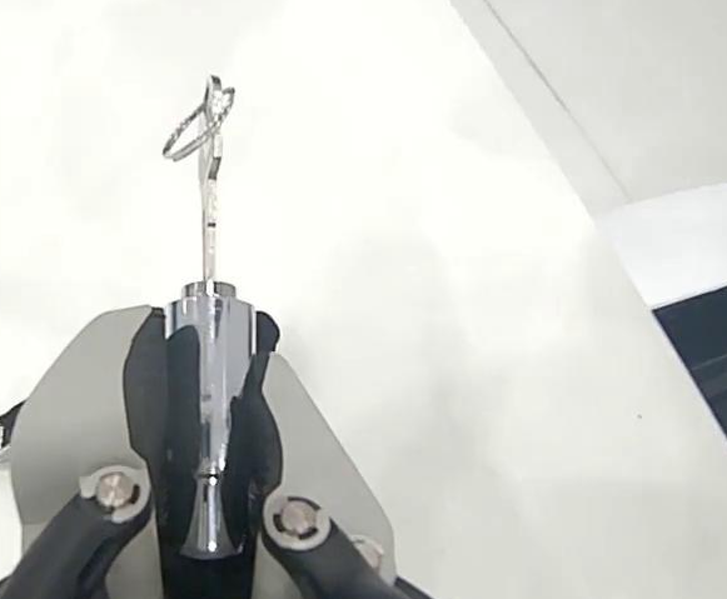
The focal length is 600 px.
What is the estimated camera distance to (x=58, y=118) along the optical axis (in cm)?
33.8

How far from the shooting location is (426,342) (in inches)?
12.27

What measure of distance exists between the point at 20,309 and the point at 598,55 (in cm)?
152.2

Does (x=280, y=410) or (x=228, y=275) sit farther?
(x=228, y=275)

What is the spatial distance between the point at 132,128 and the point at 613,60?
1425mm

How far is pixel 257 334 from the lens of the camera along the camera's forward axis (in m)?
0.120

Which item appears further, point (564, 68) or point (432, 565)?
point (564, 68)

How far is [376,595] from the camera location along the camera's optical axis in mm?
76

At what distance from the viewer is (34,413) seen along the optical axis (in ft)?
0.269

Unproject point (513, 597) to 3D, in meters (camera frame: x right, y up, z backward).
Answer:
(0.063, -0.124, -0.257)

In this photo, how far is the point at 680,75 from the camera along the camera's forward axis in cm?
154.8

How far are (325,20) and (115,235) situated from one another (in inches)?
8.63

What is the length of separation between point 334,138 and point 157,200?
0.371 feet

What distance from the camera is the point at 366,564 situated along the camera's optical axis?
3.16 inches

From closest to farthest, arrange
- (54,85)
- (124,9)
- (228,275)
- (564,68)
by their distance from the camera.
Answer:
(228,275)
(54,85)
(124,9)
(564,68)

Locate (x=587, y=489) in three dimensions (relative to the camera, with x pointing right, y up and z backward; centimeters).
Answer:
(9.9, -8.6, -29.0)

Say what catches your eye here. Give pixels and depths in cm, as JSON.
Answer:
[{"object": "lock", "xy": [210, 473], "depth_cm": 10.3}]

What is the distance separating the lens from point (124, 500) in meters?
0.075
